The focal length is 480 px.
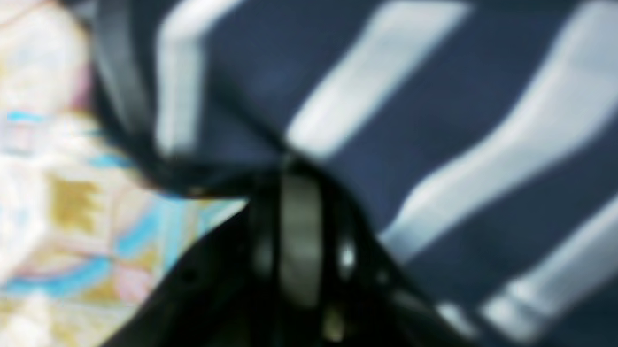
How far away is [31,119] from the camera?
0.132m

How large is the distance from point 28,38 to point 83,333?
0.270 feet

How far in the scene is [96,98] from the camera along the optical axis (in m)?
0.135

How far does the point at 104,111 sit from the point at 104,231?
33mm

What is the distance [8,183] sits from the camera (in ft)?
0.424

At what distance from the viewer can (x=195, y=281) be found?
83 millimetres

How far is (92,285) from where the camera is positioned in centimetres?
12.6

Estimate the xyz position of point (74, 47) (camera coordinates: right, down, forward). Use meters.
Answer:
(-0.065, -0.034, 0.137)

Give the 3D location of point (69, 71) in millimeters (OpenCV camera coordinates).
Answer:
(-66, -28, 136)

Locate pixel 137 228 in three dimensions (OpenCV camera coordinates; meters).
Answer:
(-0.047, 0.015, 0.130)

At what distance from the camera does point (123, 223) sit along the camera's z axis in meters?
0.130

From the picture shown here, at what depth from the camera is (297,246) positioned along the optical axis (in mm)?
94

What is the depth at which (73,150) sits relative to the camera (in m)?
0.132

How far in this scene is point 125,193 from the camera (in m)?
0.131
